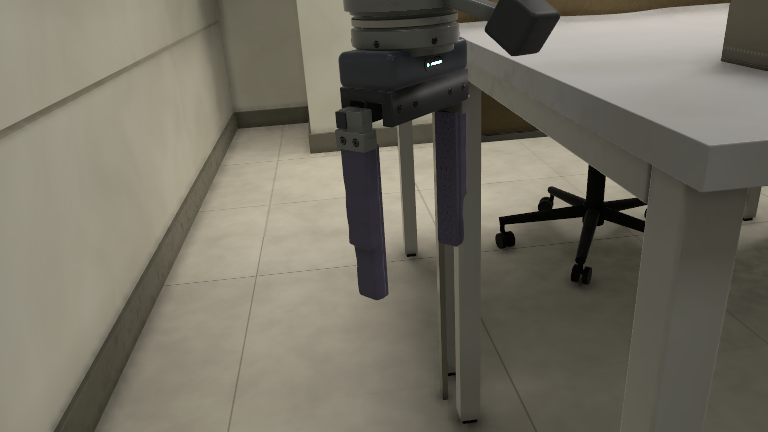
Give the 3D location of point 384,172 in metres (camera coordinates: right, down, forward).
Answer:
(0.002, -0.194, 2.626)

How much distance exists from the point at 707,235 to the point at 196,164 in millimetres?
2301

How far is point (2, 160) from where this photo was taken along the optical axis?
3.268ft

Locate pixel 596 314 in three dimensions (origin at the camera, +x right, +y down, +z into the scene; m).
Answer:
(0.537, 0.249, 1.490)

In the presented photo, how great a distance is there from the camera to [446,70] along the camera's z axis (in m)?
0.357

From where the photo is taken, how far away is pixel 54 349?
110.8 cm

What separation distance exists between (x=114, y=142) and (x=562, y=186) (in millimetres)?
1620

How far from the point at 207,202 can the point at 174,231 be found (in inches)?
18.77

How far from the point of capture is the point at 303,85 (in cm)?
350.9

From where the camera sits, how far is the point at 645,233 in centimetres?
38.9

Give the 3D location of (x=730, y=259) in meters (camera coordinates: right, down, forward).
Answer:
(0.212, 0.027, 0.361)

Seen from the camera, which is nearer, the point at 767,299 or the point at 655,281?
the point at 655,281

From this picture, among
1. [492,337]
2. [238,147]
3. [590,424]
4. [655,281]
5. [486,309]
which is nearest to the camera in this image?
[655,281]

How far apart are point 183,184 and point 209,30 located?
119.2 cm

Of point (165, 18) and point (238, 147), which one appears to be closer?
point (165, 18)

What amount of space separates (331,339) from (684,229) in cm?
119.1

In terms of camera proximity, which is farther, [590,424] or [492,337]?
[492,337]

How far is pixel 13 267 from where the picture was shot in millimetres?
997

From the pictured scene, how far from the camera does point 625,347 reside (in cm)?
135.9

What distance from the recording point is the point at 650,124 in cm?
33.5

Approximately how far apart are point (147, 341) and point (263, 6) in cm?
235.6

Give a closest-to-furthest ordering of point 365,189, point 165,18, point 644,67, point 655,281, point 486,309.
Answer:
point 365,189
point 655,281
point 644,67
point 486,309
point 165,18

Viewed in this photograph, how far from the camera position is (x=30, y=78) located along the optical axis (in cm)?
110.3
